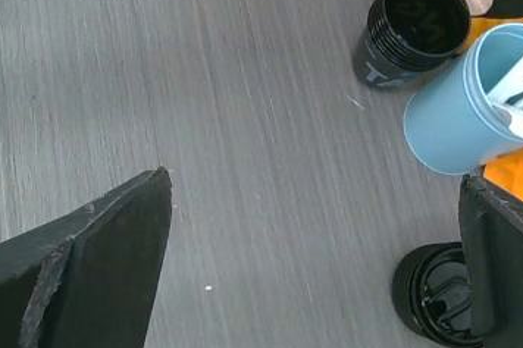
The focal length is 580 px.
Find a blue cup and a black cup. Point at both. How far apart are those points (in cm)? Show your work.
Blue cup: at (454, 132), depth ~ 53.9 cm
Black cup: at (417, 16), depth ~ 58.6 cm
Difference across the image ~ 12.0 cm
Depth difference = 58.6 - 53.9 = 4.7 cm
Total distance = sqrt(difference across the image**2 + depth difference**2) = sqrt(12.0**2 + 4.7**2) = 12.9 cm
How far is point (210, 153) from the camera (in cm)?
56.0
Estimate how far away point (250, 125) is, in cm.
57.9
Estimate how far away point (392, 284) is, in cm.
56.0
